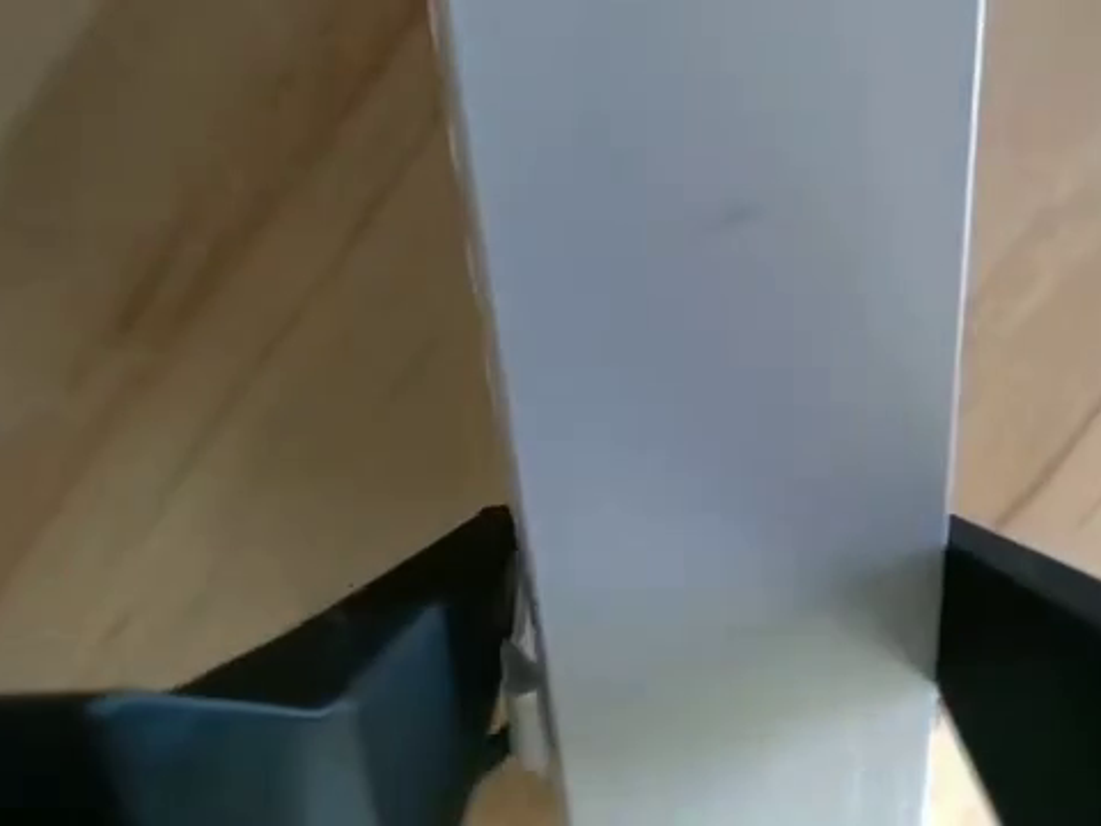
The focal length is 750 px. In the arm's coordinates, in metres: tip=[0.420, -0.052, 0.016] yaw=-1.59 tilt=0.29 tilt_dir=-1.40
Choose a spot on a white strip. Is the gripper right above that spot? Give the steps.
White strip: at (716, 141)
Going straight down, the gripper lands at: (720, 541)
Gap right in the picture ≈ -0.012 m
Gap up in the picture ≈ 0.054 m
Picture right, in the arm's axes = (cos(yaw), sin(yaw)) = (cos(-1.59), sin(-1.59)) = (-0.019, -1.000)
Picture up, in the arm's axes = (-sin(yaw), cos(yaw)) = (1.000, -0.019)
Move = gap right × picture right + gap up × picture up = -0.012 × (-0.019, -1.000) + 0.054 × (1.000, -0.019) = (0.054, 0.011) m
Goal = tip + move = (0.420, -0.052) + (0.054, 0.011) = (0.474, -0.041) m
Distance to move = √(0.054² + 0.011²) = 0.055 m
Lined up (within 0.02 m)? 0.055 ≥ 0.02, so no
